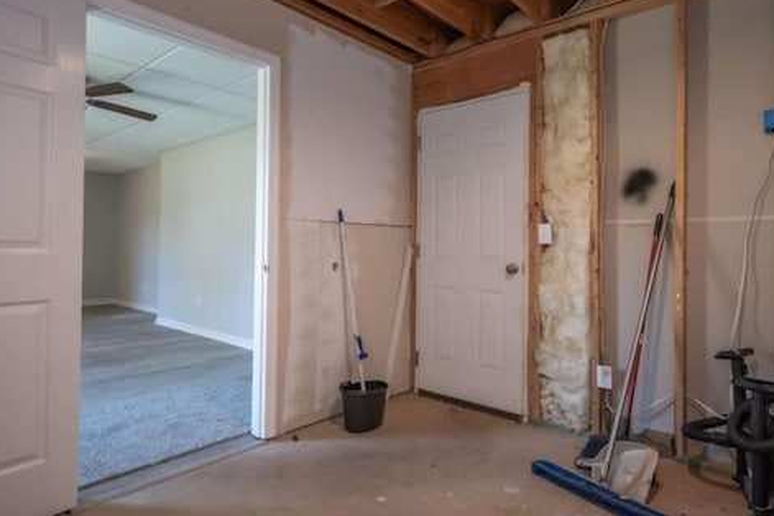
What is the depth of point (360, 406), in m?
2.750
